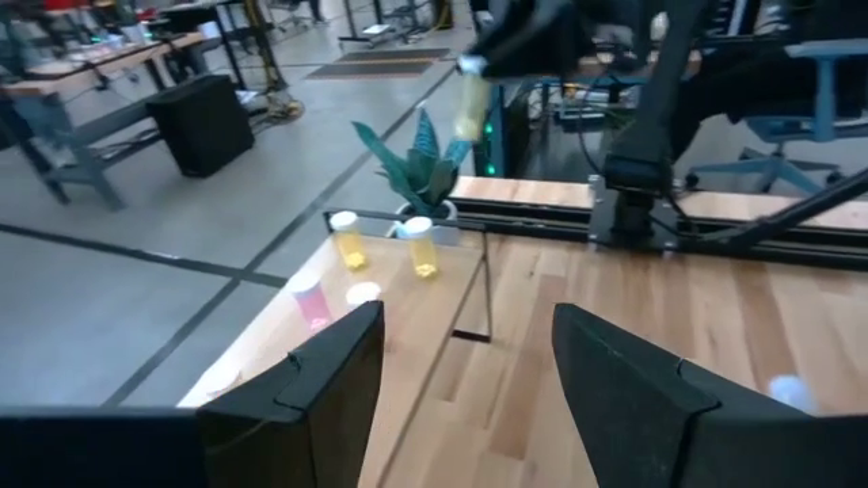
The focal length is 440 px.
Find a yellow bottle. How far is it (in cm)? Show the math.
Pixel: (345, 218)
Edges: (341, 211), (354, 268)
Size in the image = √((354 − 341)² + (268 − 211)²) = 58 px
Actual size ≈ 6.6 cm
Distance = focal length × actual size ÷ size in the image = 440 × 6.6 ÷ 58 = 50.1 cm
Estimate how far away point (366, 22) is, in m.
5.928
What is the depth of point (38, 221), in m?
2.931
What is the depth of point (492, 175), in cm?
209.0
